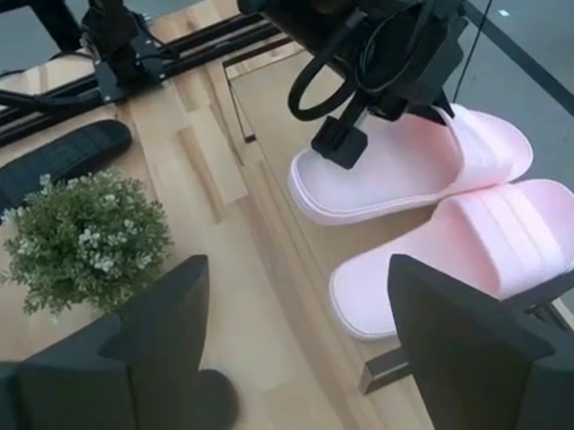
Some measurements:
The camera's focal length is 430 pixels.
gripper advance to level with the pink slide at (500,238) - 22 cm
the pink slide at (500,238) side-to-side offset - Right by 19 cm
